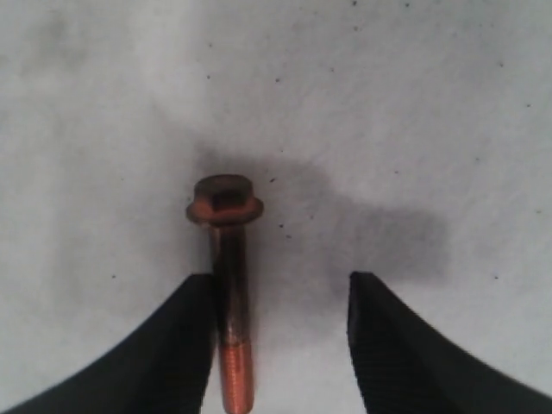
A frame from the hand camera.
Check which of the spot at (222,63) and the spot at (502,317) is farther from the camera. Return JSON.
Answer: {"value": "spot at (502,317)"}
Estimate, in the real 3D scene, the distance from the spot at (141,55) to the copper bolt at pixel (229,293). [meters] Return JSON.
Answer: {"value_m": 0.070}
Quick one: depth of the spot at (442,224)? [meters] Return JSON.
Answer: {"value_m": 0.132}
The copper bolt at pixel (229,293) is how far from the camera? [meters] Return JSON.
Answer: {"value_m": 0.120}
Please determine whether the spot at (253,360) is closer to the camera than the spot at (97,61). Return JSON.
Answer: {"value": false}
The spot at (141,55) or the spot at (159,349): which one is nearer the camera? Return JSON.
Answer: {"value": "spot at (159,349)"}
